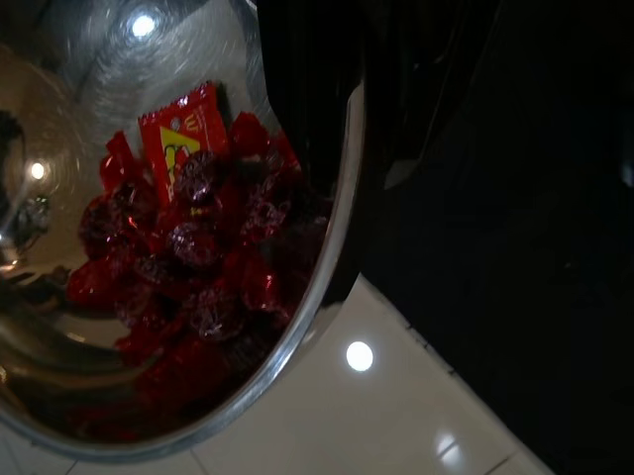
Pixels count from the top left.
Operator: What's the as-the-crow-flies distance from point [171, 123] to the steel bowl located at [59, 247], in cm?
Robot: 7.3cm.
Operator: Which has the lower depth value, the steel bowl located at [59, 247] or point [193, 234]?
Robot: Point [193, 234].
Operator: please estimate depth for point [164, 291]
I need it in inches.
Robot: 5.2in.
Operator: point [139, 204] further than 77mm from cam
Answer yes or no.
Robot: Yes.
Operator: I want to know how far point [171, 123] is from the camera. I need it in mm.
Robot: 139mm.
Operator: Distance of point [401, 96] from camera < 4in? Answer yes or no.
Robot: Yes.
